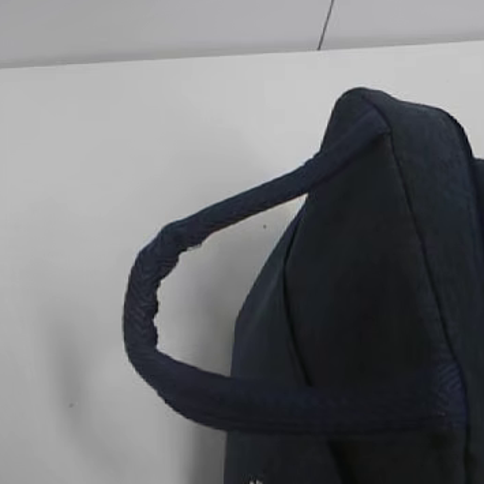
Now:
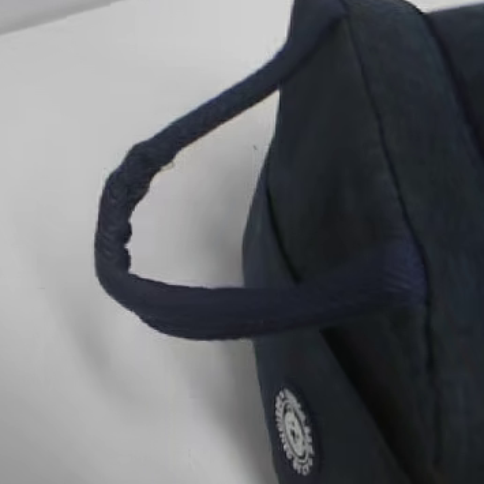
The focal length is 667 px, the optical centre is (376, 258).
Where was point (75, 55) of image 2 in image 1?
[78, 104]
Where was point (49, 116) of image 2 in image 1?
[39, 156]
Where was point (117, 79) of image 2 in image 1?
[114, 135]
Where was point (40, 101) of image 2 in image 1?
[33, 140]
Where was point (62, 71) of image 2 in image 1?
[61, 116]
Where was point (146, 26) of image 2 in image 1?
[152, 91]
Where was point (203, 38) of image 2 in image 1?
[205, 114]
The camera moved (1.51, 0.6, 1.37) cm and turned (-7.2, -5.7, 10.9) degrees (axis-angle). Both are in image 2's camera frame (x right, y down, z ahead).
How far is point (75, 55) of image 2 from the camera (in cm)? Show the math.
In image 1: (78, 104)
Lens distortion: small
With the camera's turn undone = (78, 104) rotated by (7.2, 5.7, -10.9) degrees = (115, 75)
Shift in x = 115 - 75 = 40 px
Pixels from centre = 115 - 376 = -261 px
Depth = (focal length × move right - pixels from centre × move ahead) / shift = (667 × 1.51 - (-261) × 1.37) / 40 = (1007.17 - (-357.57)) / 40 = 1364.74 / 40 = 34.1 cm
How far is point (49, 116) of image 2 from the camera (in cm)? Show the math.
In image 1: (39, 156)
Lens distortion: small
With the camera's turn undone = (39, 156) rotated by (7.2, 5.7, -10.9) degrees = (92, 134)
Shift in x = 92 - 49 = 43 px
Pixels from centre = 92 - 376 = -284 px
Depth = (focal length × move right - pixels from centre × move ahead) / shift = (667 × 1.51 - (-284) × 1.37) / 43 = (1007.17 - (-389.08)) / 43 = 1396.25 / 43 = 32.5 cm
